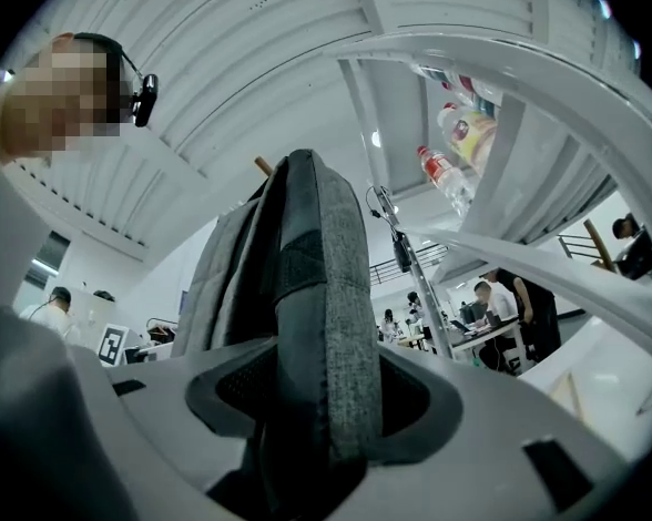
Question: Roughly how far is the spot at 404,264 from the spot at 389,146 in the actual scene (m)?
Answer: 0.400

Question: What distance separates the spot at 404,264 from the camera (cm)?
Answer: 51.7

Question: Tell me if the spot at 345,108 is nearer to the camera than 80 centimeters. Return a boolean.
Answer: false

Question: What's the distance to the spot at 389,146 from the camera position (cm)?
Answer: 48.0

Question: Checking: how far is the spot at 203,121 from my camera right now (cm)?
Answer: 92.9

